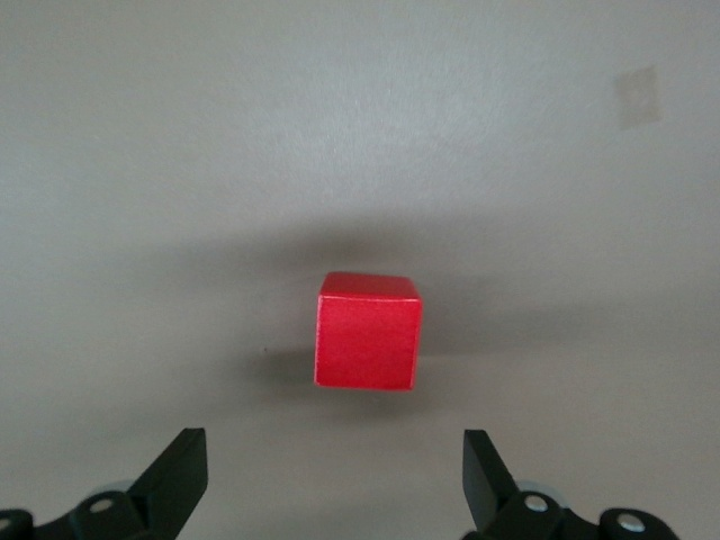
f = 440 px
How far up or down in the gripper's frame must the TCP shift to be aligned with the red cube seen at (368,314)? Up: 3.9 centimeters
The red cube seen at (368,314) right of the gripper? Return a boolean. True
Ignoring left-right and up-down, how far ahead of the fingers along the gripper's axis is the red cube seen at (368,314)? 5.1 centimeters
